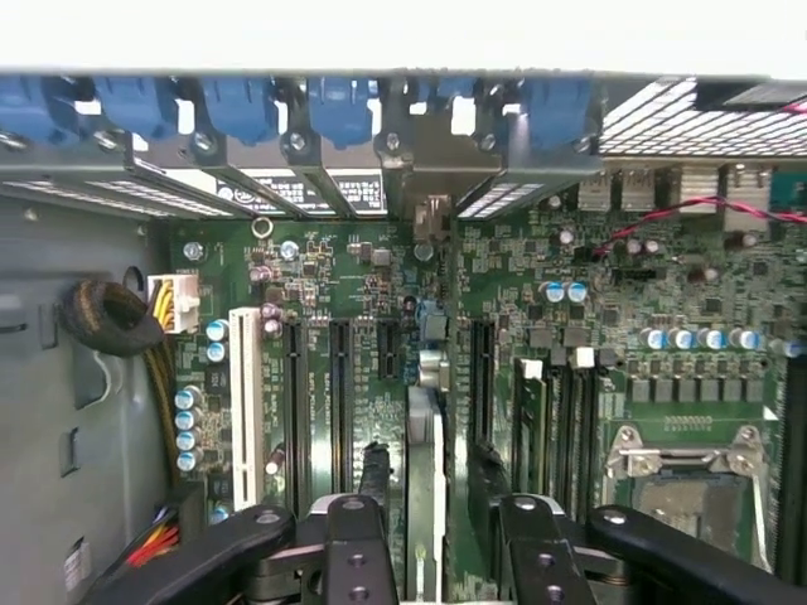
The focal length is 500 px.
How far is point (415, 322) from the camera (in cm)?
21.8
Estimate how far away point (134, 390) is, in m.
0.20
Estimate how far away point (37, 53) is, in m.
0.07
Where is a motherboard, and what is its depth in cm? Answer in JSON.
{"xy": [552, 353], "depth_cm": 20.5}
